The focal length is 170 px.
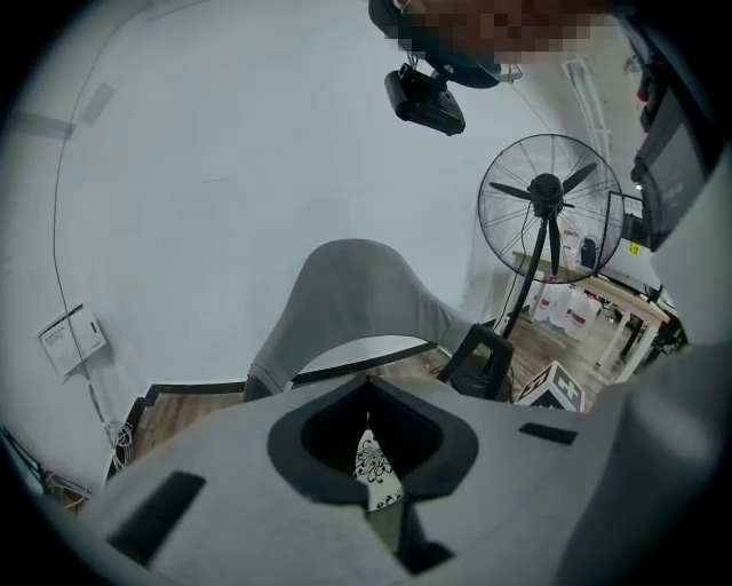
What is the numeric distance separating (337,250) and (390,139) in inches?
23.86

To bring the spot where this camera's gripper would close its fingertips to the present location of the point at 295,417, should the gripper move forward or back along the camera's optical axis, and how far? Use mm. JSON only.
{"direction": "back", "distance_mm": 50}

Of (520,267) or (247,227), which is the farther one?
(520,267)

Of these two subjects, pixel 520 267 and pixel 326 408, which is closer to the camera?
pixel 326 408

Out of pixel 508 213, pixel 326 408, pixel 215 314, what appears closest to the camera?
pixel 326 408

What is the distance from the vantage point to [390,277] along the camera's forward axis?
0.47 m

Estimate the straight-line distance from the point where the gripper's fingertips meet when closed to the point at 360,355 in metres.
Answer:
0.91

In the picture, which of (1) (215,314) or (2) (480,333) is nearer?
(2) (480,333)

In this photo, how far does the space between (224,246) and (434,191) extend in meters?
0.96

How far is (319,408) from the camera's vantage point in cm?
6.8

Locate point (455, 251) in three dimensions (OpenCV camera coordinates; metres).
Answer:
(0.528, -0.237, 0.946)

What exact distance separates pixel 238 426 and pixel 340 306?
378 mm

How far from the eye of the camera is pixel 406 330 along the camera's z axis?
0.50 metres

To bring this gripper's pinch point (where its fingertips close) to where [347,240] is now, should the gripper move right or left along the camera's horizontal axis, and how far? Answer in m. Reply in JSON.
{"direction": "left", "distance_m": 0.059}

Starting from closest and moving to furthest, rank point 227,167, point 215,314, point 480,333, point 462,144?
point 480,333 → point 227,167 → point 215,314 → point 462,144

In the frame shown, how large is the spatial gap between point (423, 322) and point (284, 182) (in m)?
0.68

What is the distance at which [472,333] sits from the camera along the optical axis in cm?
38.6

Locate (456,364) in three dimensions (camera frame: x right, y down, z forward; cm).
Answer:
(25.8, 21.0, 44.0)

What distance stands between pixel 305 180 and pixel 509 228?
107.5cm

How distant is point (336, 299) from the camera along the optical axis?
1.370 feet

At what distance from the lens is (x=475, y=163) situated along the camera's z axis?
2.537 ft

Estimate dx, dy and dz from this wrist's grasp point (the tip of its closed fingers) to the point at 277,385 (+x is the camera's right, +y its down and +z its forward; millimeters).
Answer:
(-174, 121, 166)

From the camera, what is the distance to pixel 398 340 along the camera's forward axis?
1.03 m

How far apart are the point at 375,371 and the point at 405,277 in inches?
29.60

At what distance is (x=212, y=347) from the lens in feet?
2.11

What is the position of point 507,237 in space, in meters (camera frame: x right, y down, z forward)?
(0.812, -0.311, 0.814)

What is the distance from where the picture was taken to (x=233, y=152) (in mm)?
424
